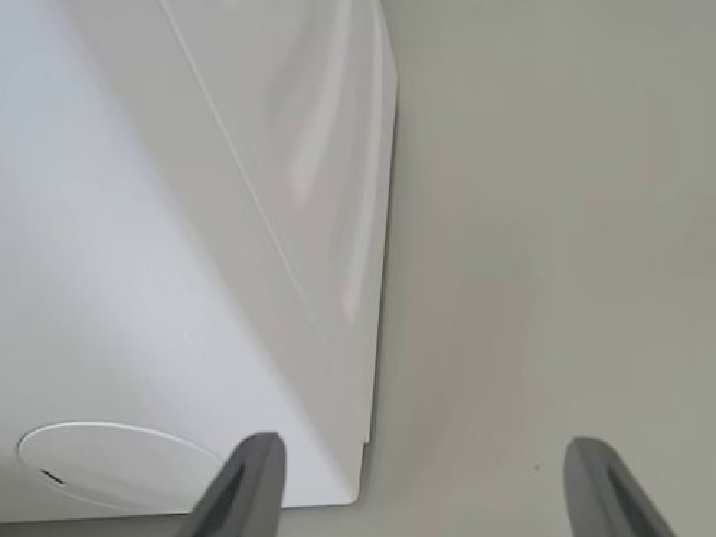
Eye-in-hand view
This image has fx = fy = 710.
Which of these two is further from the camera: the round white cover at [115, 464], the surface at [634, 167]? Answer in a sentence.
Between the surface at [634, 167] and the round white cover at [115, 464], the one that lies farther from the camera is the surface at [634, 167].
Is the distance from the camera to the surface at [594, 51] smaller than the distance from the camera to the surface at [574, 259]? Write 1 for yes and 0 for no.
0
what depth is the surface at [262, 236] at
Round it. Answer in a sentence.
The distance between the lens and the surface at [262, 236] is 0.28 m.
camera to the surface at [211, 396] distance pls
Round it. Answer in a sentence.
Measured from the camera, the surface at [211, 396] is 0.30 m away.
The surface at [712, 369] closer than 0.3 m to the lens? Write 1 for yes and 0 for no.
0
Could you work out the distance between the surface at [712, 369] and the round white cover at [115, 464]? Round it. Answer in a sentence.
The estimated distance from the round white cover at [115, 464] to the surface at [712, 369] is 0.33 m.
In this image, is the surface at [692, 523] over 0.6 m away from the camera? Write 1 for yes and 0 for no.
0
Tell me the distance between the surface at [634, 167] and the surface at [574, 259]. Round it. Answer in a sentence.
In the real scene, the surface at [634, 167] and the surface at [574, 259] are separated by 0.10 m, point to point.
